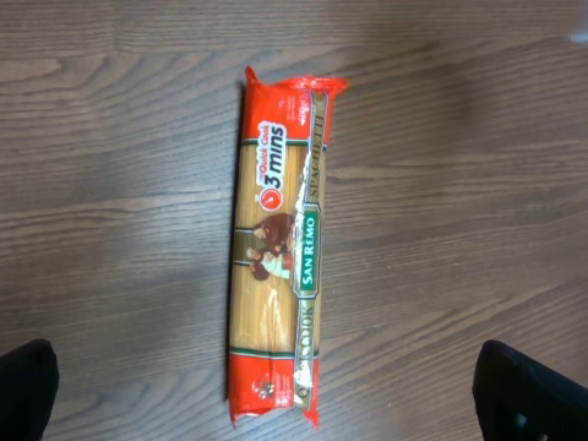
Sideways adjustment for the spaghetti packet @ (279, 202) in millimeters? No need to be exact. The arm's lateral step to align the jaws with the spaghetti packet @ (279, 202) is 18 mm right.
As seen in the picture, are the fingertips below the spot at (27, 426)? No.
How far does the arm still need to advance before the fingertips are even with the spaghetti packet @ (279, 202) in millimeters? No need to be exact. Looking down the gripper's axis, the fingertips are behind the spaghetti packet @ (279, 202) by 239 mm.
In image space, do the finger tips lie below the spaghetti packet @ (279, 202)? Yes.
